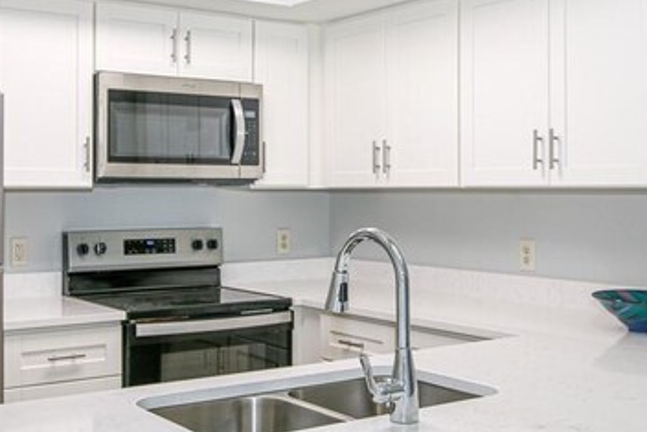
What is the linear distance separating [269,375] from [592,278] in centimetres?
160

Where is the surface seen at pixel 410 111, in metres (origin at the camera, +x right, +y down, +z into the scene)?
(0.33, -0.40, 3.46)

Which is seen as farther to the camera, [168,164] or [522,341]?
[168,164]

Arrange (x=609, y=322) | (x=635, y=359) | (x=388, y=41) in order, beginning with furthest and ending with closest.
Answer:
(x=388, y=41) → (x=609, y=322) → (x=635, y=359)

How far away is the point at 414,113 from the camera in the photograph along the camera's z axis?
345 centimetres

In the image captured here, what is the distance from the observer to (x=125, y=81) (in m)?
3.25

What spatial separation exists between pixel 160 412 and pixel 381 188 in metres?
2.09

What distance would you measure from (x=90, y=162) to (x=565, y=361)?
5.93ft

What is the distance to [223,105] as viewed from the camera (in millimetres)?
3526

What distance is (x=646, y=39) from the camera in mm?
2712

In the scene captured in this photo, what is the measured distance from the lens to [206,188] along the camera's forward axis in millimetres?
3950

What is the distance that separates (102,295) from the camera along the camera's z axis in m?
3.53

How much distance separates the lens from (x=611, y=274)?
3211 millimetres

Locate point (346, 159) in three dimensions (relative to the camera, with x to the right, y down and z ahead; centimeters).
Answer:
(9, -24, 377)

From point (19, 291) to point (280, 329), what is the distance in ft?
3.37

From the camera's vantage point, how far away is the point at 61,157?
317 centimetres

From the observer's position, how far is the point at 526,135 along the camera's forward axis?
3.04 meters

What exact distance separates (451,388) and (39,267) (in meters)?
1.99

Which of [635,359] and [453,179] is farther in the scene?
[453,179]

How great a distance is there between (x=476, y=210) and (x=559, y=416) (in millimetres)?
1941

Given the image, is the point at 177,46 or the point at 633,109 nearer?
the point at 633,109

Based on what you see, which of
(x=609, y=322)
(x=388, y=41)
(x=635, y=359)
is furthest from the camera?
(x=388, y=41)

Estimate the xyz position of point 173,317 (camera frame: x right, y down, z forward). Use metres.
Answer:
(-0.53, 0.36, 3.13)
